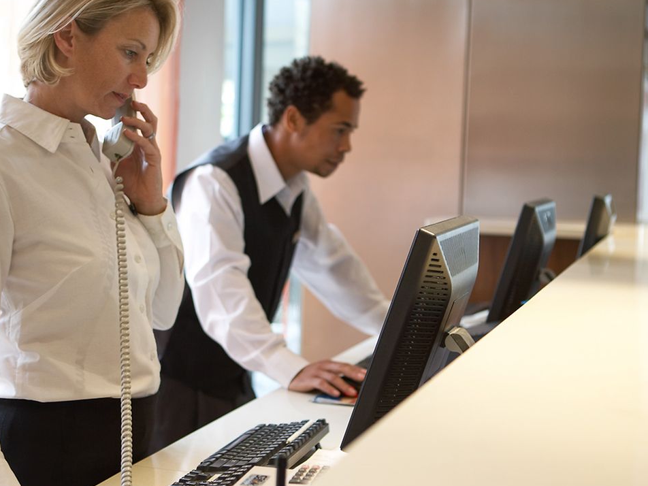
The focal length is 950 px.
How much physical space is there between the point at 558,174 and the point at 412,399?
389cm

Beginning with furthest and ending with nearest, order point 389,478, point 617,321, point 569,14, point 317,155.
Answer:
point 569,14 > point 317,155 > point 617,321 > point 389,478

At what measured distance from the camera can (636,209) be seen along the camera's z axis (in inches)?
177

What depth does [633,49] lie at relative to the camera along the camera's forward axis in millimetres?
4498

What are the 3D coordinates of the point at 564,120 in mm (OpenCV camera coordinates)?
(1157, -591, 4567)

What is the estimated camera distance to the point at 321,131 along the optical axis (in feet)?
8.81

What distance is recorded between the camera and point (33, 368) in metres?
1.52

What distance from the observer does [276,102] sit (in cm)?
274

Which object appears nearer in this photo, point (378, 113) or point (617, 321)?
point (617, 321)

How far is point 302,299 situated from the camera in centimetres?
486

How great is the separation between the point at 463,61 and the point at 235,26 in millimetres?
1970

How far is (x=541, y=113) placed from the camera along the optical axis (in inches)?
181

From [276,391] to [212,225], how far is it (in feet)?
1.56

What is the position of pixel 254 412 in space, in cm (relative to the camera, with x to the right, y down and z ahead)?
(-14, 34, 194)

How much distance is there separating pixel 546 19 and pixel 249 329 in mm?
2895

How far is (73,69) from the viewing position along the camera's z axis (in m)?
1.60

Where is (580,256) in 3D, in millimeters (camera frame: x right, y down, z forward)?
(734, 38, 2734)

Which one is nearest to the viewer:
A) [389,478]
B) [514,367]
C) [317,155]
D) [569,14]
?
[389,478]

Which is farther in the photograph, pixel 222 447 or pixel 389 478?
pixel 222 447

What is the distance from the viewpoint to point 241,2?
239 inches

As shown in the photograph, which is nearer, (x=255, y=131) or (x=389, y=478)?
(x=389, y=478)

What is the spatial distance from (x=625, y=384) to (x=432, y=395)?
249mm

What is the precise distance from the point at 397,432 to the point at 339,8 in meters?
4.19
